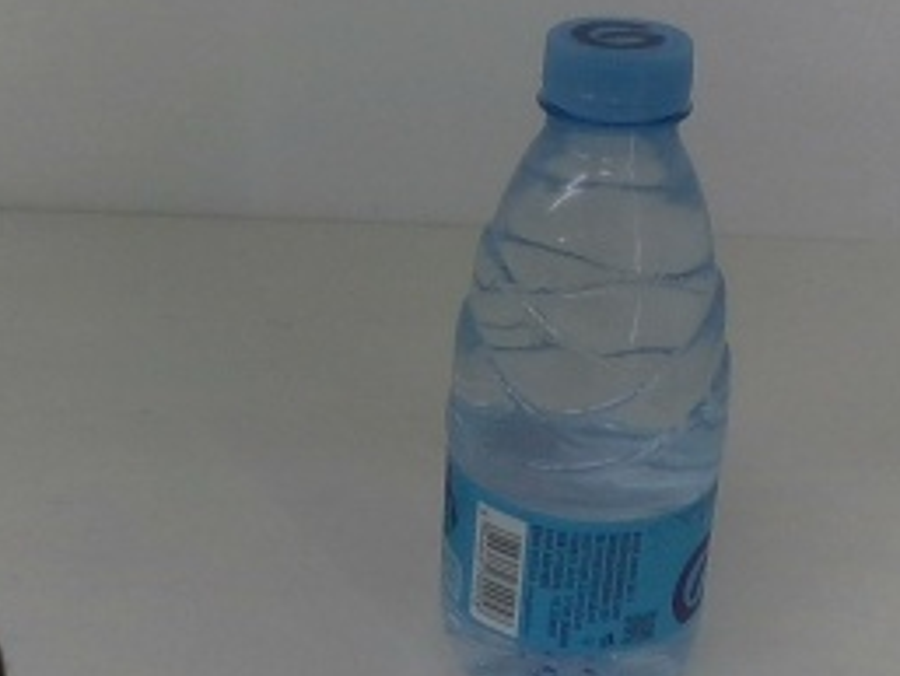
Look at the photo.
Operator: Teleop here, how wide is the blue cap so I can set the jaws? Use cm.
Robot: I'd estimate 3.0 cm.
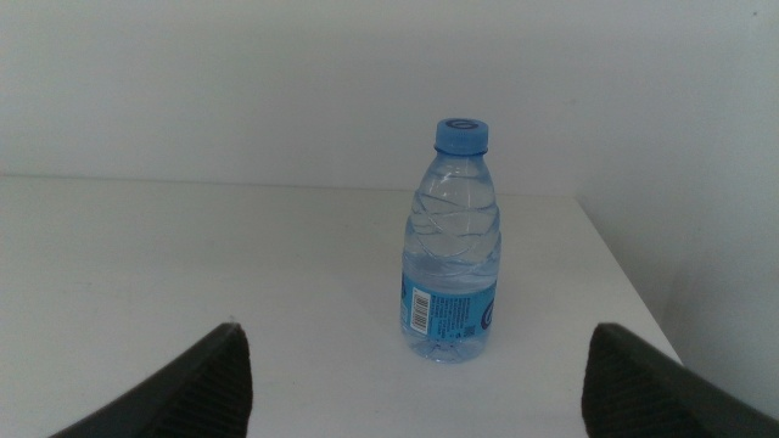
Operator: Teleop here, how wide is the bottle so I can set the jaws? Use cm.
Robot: I'd estimate 6.1 cm.
